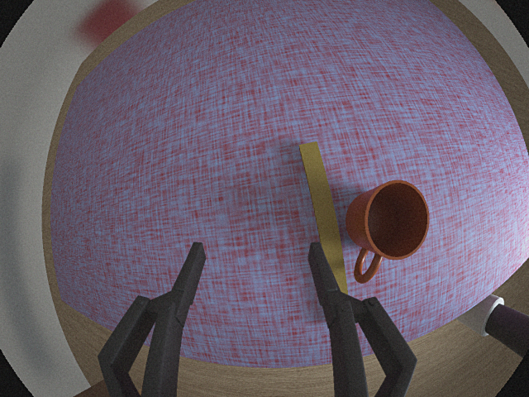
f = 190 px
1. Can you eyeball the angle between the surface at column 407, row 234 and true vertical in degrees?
0 degrees
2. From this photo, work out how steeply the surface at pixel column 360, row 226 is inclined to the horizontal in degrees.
90 degrees
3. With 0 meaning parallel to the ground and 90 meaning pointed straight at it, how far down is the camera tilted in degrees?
77 degrees
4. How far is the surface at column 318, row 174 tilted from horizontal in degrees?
0 degrees
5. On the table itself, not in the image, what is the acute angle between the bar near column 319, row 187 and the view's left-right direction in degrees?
79 degrees
